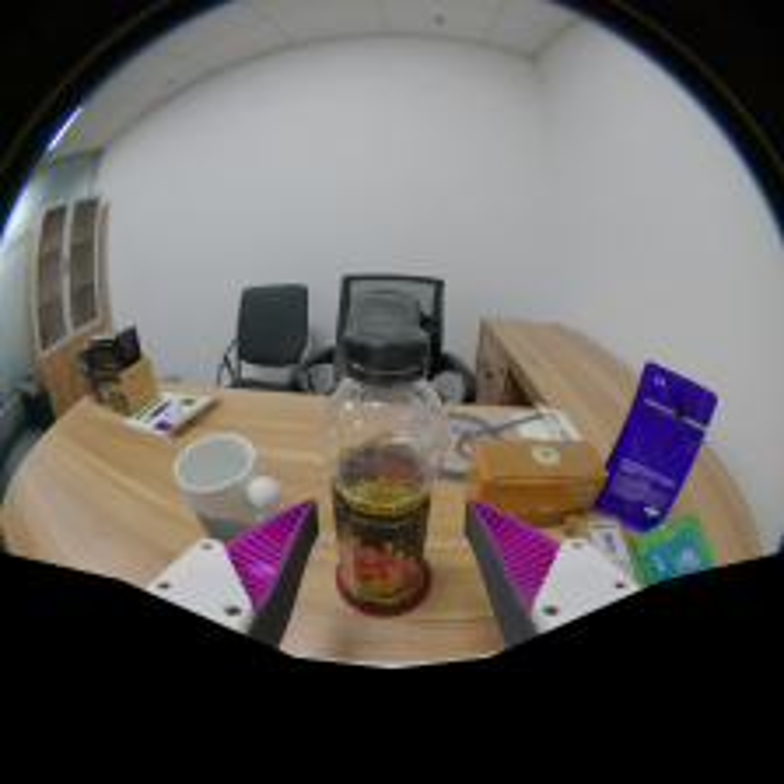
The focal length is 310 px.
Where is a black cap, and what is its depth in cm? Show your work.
Pixel: (383, 351)
Edges: (344, 351), (428, 351)
Size in pixels = 428 − 344 = 84 px
Actual size ≈ 3.7 cm
Distance = focal length × actual size / size in pixels = 310 × 3.7 / 84 = 13.7 cm
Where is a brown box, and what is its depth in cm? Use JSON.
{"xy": [540, 484], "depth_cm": 26.7}
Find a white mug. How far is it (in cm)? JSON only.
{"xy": [218, 477], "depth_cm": 28.7}
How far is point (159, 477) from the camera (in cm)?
32.3
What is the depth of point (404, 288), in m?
1.211
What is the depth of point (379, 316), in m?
1.071
